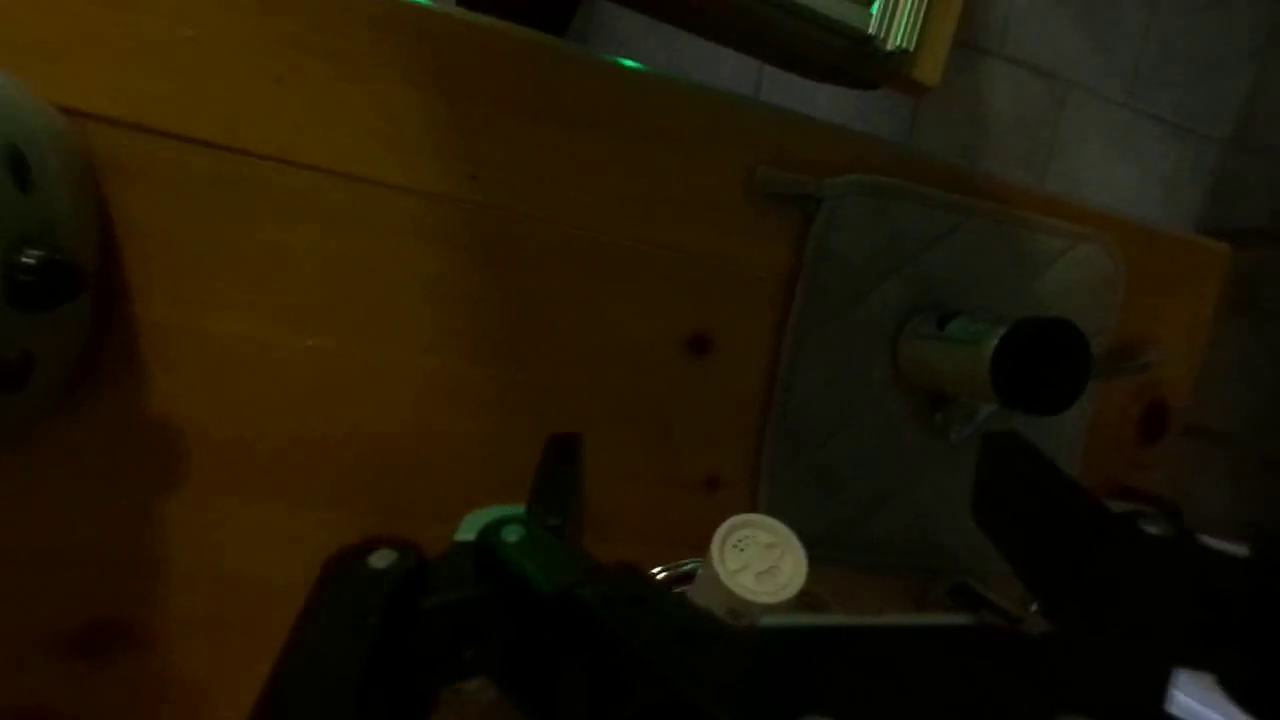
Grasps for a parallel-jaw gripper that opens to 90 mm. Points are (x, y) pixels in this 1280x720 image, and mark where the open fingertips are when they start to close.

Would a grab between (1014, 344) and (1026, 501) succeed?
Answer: No

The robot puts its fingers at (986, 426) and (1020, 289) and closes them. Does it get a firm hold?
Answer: Yes

